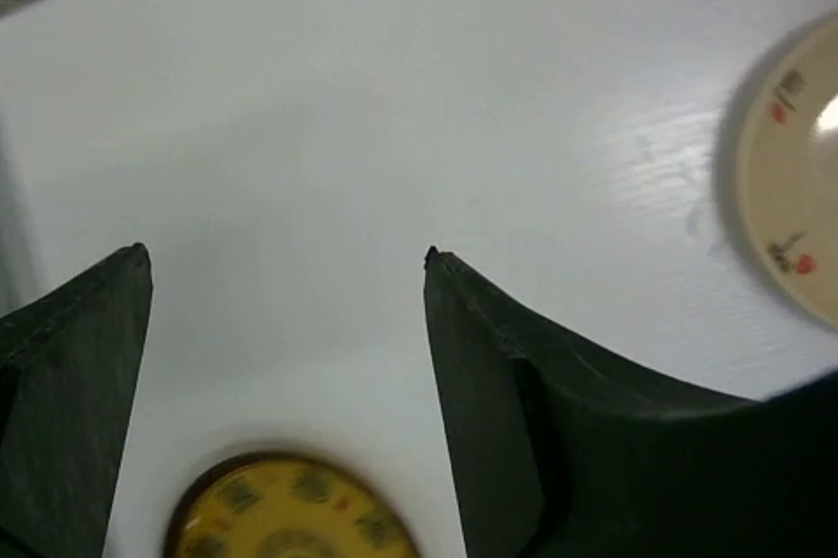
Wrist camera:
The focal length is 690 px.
If you counted objects on each side of the photo's vertical midline, which side's count, right or left, would include the tan plate located at column 803, row 179? right
The tan plate located at column 803, row 179 sits toward which compass direction, west or east, if this photo was taken with the camera level and looking north? east
